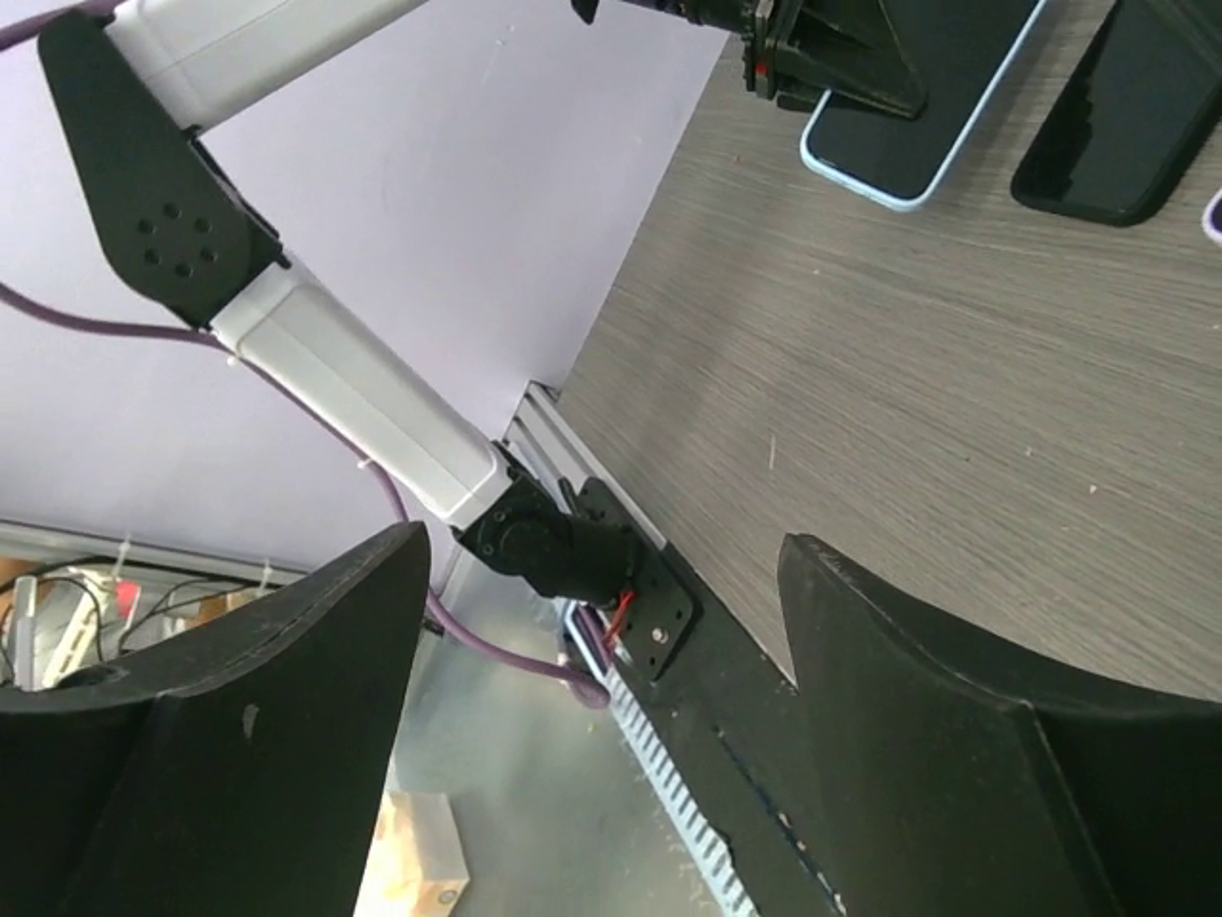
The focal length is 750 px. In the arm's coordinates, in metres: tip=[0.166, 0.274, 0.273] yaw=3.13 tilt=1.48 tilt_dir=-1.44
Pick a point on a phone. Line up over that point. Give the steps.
Phone: pixel (961, 42)
Going straight down, the gripper lands at: (1167, 710)
Error right in the image ≈ 0.036 m (as if seen from straight overhead; perspective puts the point's pixel left of the landing spot)
Error up in the image ≈ 0.317 m
Image right, in the arm's axes = (cos(yaw), sin(yaw)) = (cos(3.13), sin(3.13)) = (-1.000, 0.012)
Image up, in the arm's axes = (-sin(yaw), cos(yaw)) = (-0.012, -1.000)
Move = error right × image right + error up × image up = 0.036 × (-1.000, 0.012) + 0.317 × (-0.012, -1.000) = (-0.040, -0.317) m
Goal = tip + move = (0.166, 0.274) + (-0.040, -0.317) = (0.126, -0.043) m
Length of the move = √((-0.040)² + (-0.317)²) = 0.320 m
Lined up before the move (within 0.02 m)? 0.320 ≥ 0.02, so no
